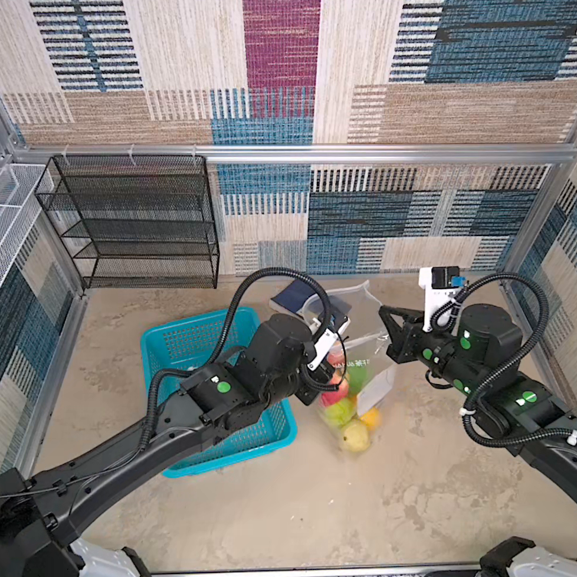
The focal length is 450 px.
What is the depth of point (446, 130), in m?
0.944
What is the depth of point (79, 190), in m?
1.037
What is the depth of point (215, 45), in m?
0.802
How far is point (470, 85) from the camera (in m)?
0.870
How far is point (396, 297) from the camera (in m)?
1.185
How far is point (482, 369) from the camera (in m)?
0.549
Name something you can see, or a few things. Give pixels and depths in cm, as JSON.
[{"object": "black wire shelf rack", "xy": [148, 220], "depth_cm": 111.7}]
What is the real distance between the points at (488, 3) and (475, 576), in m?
0.978
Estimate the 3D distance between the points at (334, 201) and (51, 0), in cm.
66.6
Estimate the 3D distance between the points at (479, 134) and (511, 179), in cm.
16.0
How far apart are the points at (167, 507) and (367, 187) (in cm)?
82.4
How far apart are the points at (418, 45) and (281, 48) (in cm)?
24.8
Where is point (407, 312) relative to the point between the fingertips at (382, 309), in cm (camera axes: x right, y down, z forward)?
2.1, 0.6, -6.9
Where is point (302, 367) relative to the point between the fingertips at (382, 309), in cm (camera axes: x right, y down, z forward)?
-13.5, 8.5, -9.7
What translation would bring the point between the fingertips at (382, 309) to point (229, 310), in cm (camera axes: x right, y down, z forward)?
-23.3, 0.5, -13.3
